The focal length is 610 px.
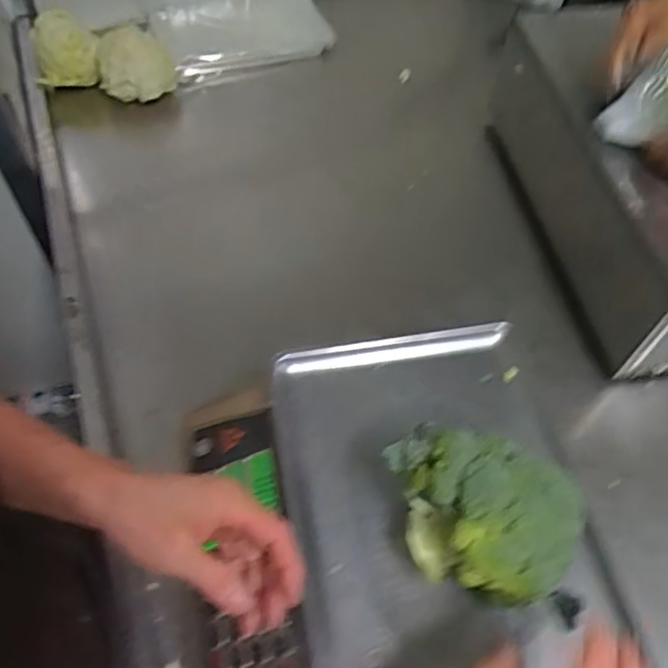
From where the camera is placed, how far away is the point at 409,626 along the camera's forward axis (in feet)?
1.525

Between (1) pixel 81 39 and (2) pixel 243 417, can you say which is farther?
(1) pixel 81 39

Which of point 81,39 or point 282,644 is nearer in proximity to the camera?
point 282,644

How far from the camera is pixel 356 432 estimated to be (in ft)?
1.799

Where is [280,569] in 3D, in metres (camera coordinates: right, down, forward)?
(-0.034, 0.149, 0.388)

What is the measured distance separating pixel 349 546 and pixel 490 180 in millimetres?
768

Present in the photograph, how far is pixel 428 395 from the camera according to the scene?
576 millimetres

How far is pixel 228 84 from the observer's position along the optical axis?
1.126 m

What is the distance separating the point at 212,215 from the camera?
132.0 centimetres

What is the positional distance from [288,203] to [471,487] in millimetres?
955

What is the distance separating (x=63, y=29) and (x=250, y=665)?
1.061 metres

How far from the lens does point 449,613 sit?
0.468 m

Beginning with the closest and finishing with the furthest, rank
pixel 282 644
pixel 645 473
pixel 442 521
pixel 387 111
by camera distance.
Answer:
pixel 442 521
pixel 282 644
pixel 645 473
pixel 387 111

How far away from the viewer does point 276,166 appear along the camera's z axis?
48.45 inches

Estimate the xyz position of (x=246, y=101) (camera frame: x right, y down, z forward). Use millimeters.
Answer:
(-164, -435, 1146)

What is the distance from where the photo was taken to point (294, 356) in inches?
22.99

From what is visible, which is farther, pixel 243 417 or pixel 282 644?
pixel 243 417

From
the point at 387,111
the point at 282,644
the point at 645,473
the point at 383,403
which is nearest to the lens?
the point at 282,644

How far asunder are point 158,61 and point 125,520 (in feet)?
2.849

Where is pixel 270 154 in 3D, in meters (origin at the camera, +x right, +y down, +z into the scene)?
(-0.125, -0.356, 1.217)

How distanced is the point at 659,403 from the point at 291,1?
41.28 inches

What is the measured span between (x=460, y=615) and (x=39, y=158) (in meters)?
0.854

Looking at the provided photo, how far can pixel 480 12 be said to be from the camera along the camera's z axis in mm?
1245
